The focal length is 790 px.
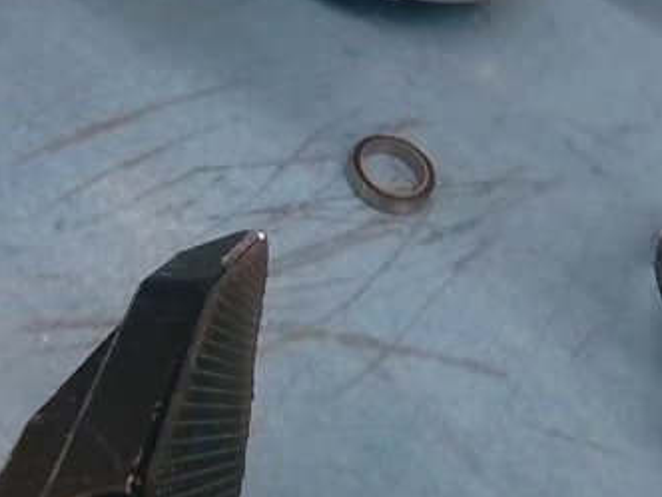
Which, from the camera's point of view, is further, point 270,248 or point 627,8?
point 627,8

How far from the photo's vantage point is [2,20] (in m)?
0.17

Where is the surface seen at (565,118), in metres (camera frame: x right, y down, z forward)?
(0.063, -0.035, 0.207)

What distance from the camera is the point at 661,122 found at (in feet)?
0.72

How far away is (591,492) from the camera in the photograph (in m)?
0.15

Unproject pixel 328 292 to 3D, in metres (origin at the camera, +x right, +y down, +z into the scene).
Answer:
(0.000, 0.008, 0.154)

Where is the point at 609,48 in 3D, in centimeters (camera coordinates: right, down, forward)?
(8.5, -6.1, 23.3)

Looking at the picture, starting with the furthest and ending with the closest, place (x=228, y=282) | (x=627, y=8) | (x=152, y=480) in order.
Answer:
(x=627, y=8) → (x=228, y=282) → (x=152, y=480)

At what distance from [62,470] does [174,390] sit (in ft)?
0.04

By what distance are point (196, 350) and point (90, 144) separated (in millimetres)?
90

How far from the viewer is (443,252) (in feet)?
0.55

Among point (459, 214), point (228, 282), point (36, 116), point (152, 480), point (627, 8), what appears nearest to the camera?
point (152, 480)

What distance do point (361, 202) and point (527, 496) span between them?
0.07 meters

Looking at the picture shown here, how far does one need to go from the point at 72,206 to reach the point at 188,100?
0.04 meters

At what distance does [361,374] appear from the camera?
146 mm

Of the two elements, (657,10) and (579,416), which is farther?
(657,10)

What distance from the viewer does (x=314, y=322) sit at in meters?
0.15

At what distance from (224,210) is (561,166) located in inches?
3.50

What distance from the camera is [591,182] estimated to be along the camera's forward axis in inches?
7.71

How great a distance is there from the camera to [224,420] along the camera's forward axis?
3.38 inches

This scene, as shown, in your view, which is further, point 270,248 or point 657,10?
point 657,10

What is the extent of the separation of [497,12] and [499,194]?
7.2 cm

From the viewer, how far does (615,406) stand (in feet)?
0.52
